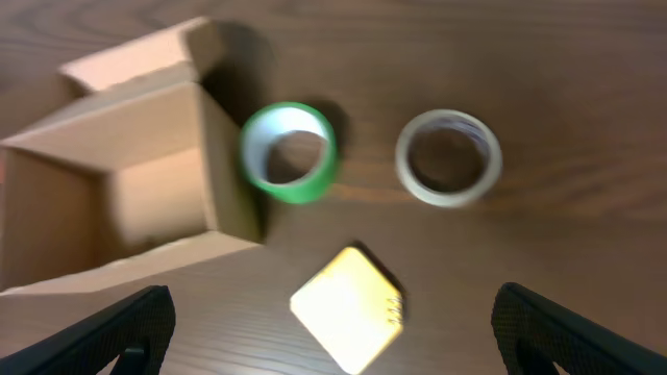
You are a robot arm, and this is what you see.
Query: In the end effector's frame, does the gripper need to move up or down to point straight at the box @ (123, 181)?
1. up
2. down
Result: 2. down
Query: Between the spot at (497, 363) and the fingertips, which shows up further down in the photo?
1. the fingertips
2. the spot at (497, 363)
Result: 2. the spot at (497, 363)
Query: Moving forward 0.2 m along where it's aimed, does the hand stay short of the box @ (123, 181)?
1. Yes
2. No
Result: 1. Yes
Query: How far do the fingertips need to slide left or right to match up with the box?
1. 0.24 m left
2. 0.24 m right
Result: 1. 0.24 m left
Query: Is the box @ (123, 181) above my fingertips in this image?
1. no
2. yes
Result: 2. yes
